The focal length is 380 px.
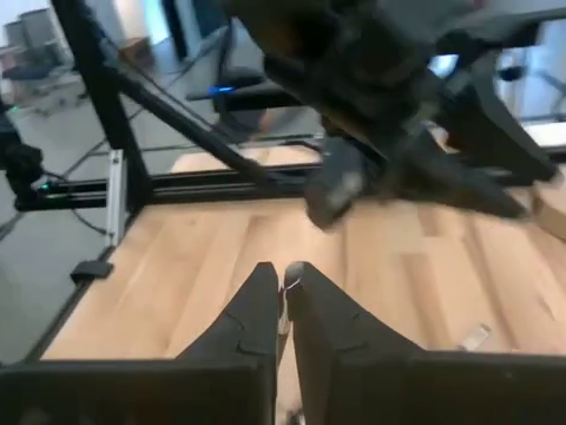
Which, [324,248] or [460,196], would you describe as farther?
[324,248]

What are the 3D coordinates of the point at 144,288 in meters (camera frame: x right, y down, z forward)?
(-0.175, 0.096, 0.468)

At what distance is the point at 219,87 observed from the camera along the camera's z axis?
0.879 m

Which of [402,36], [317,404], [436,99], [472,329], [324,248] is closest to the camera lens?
[317,404]

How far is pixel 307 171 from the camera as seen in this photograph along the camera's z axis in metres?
0.614

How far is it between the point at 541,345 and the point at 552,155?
0.326 metres

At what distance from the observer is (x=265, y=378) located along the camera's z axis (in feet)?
0.120

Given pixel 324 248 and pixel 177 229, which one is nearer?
pixel 324 248

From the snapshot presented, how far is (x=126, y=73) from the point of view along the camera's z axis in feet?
1.689

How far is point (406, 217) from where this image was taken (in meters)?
0.519

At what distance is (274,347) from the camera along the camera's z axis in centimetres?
6.3

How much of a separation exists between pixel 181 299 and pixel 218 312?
5.4cm

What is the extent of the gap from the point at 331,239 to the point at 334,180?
290 mm

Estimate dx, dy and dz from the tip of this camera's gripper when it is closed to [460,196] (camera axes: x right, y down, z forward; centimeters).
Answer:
(10.1, -2.8, 12.0)

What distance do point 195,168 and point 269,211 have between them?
8.11 inches

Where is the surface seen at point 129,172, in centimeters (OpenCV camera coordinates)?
(-24.9, -6.4, 59.6)

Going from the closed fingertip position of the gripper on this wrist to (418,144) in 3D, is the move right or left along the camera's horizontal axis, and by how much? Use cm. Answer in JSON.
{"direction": "right", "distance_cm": 7.6}

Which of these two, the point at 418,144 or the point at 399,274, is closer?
the point at 418,144

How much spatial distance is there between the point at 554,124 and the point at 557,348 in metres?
0.443

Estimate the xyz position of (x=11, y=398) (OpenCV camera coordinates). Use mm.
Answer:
(-25, 17, 33)

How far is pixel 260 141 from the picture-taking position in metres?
0.770

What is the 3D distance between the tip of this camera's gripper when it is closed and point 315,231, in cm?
41.2

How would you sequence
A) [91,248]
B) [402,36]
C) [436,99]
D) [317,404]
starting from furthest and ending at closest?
[91,248] > [436,99] > [402,36] > [317,404]

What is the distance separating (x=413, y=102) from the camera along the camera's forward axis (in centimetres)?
23.1

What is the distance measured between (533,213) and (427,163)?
1.125 feet

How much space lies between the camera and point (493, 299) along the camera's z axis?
0.398 metres

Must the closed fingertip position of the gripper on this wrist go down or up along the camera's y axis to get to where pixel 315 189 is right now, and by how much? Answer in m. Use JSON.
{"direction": "up", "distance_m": 0.032}
